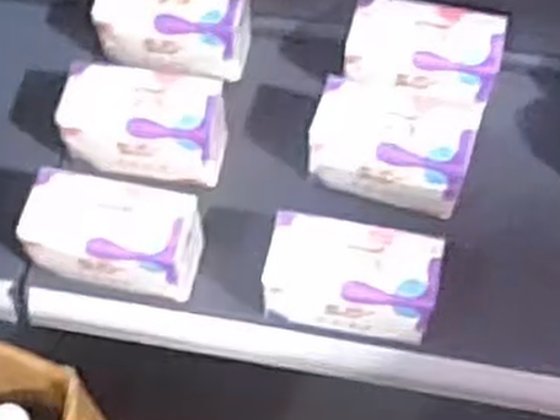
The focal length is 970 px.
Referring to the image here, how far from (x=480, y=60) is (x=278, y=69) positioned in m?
0.19

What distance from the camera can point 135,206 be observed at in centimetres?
72.8

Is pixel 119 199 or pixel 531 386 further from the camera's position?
pixel 531 386

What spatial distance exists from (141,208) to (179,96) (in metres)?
0.12

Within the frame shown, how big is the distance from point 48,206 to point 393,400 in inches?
27.54

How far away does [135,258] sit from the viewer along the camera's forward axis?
73.7cm

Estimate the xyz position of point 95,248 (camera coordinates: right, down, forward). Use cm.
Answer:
(-14.2, 3.0, 74.3)

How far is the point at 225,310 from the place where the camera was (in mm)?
819

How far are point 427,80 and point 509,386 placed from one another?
0.27 m

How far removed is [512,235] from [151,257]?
0.34 meters

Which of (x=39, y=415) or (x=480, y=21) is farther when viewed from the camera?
(x=480, y=21)

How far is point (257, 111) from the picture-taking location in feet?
2.95

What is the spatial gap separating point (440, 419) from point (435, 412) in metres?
0.01

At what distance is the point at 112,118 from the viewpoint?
31.73 inches

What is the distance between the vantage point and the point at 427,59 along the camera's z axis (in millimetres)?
819

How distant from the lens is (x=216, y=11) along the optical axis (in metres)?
0.84

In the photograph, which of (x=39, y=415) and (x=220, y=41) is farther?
(x=220, y=41)

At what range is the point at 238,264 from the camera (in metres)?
0.83

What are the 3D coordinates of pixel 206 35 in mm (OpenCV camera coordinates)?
(-63, -151, 838)

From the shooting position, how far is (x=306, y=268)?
729mm

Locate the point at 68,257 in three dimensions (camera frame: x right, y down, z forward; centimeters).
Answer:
(-16.4, 3.7, 74.9)
